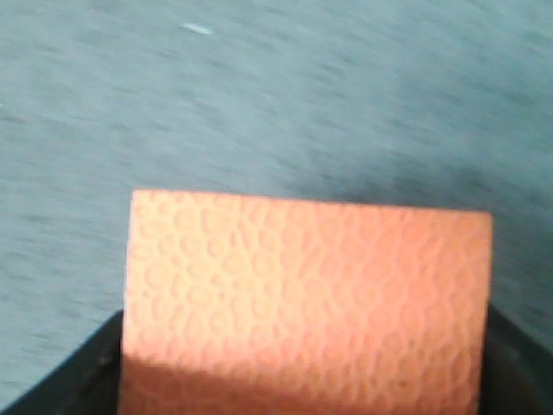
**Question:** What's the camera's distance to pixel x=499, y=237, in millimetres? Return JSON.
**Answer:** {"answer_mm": 215}

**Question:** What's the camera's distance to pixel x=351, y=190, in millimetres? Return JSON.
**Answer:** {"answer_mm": 226}

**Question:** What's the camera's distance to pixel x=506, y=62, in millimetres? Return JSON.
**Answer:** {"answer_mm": 224}

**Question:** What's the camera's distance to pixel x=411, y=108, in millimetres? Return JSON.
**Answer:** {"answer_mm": 227}

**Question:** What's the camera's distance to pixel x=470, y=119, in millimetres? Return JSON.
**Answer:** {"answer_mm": 223}

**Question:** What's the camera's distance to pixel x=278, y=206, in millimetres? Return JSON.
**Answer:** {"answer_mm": 93}

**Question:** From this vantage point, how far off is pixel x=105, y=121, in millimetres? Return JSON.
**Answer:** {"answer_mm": 247}

